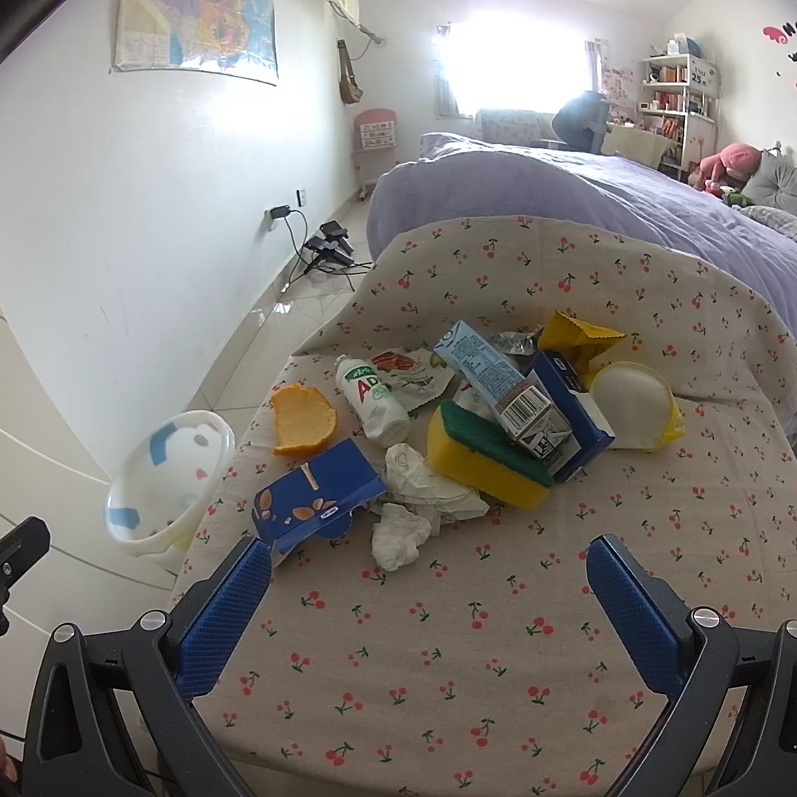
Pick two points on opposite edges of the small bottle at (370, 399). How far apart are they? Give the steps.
Actual size ≈ 3.4 cm
Opposite edges: (354, 409), (388, 389)
Size in the image = √((388 - 354)² + (409 - 389)²) = 39 px
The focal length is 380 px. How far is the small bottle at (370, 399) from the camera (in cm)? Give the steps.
Depth = focal length · actual size / size in the image = 380 · 3.4 / 39 = 33.1 cm
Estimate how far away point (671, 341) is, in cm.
31.9
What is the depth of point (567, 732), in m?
0.163
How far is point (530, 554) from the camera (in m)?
0.253
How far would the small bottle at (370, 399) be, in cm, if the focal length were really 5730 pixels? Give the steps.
Depth = focal length · actual size / size in the image = 5730 · 3.4 / 39 = 499.5 cm
